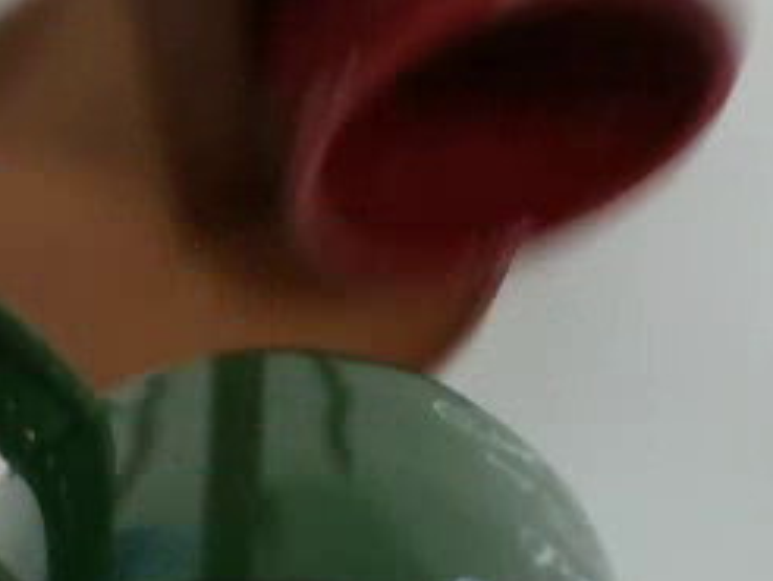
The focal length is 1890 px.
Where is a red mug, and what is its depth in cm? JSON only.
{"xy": [488, 64], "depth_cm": 42.4}
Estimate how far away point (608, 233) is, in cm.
47.5
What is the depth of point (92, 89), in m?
0.467
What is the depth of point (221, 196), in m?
0.440
